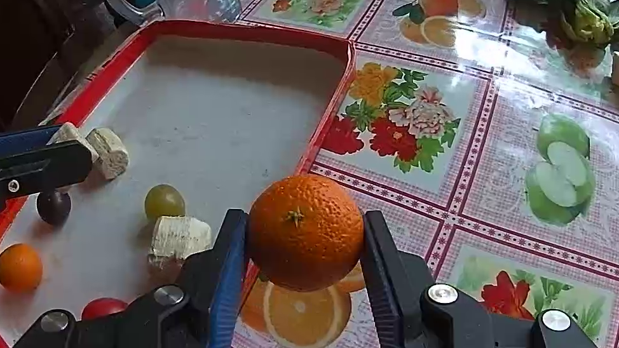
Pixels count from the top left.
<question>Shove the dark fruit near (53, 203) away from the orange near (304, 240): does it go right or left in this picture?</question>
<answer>Left</answer>
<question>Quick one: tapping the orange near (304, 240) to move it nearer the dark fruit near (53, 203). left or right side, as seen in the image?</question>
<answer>Right</answer>
